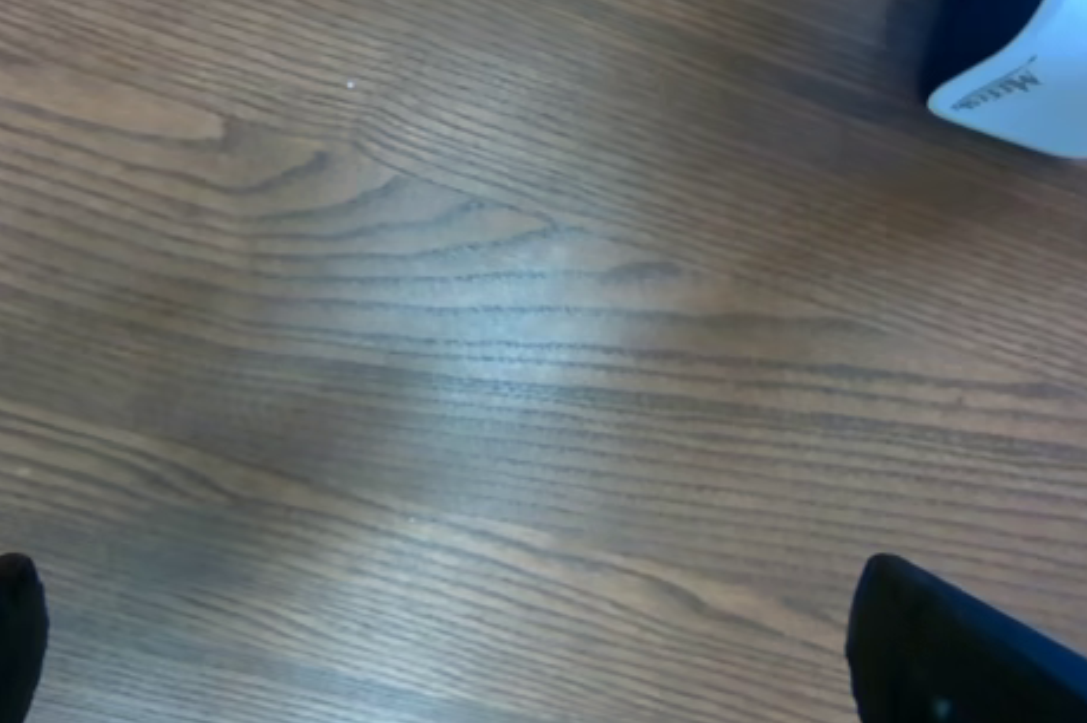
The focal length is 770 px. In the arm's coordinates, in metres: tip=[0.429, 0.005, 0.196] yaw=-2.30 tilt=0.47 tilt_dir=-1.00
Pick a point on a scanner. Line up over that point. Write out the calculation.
Scanner: at (1076, 31)
Where the gripper would land: (360, 415)
Offset right in the image ≈ 0.241 m
Offset up in the image ≈ 0.137 m
Image right, in the arm's axes = (cos(yaw), sin(yaw)) = (cos(-2.30), sin(-2.30)) = (-0.666, -0.746)
Image up, in the arm's axes = (-sin(yaw), cos(yaw)) = (0.746, -0.666)
Move = offset right × image right + offset up × image up = 0.241 × (-0.666, -0.746) + 0.137 × (0.746, -0.666) = (-0.058, -0.271) m
New position = tip + move = (0.429, 0.005) + (-0.058, -0.271) = (0.371, -0.266) m
Distance to move = √((-0.058)² + (-0.271)²) = 0.277 m
Already lined up (within 0.02 m)? 0.277 ≥ 0.02, so no
